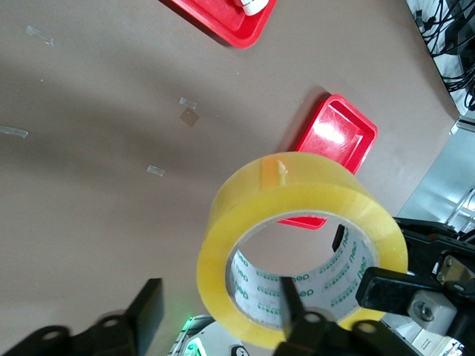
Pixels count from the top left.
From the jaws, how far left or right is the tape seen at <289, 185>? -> right by 3.9 centimeters
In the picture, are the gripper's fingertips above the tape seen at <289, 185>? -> no
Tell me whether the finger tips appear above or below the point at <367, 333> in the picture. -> above
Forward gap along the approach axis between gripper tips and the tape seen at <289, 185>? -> 0.9 centimeters
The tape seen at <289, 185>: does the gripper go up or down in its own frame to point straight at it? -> up
